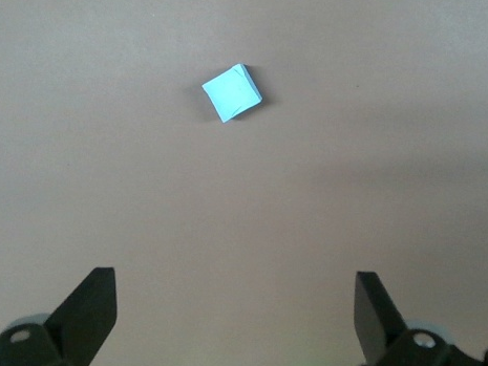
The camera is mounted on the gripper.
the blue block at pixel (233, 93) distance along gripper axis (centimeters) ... 40.8
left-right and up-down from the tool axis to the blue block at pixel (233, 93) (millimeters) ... 29 left, 92 up
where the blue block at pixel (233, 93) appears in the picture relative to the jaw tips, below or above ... above
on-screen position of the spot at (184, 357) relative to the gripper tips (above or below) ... below
